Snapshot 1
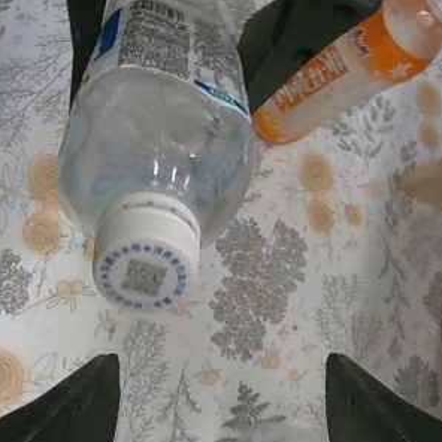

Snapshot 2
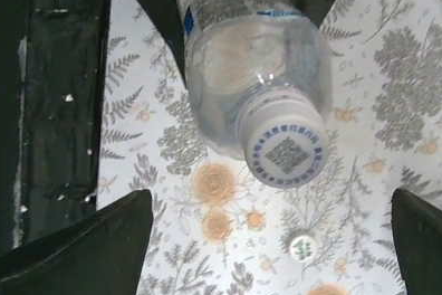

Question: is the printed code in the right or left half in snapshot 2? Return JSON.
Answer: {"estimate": "right"}

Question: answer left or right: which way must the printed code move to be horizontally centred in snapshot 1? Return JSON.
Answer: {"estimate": "right"}

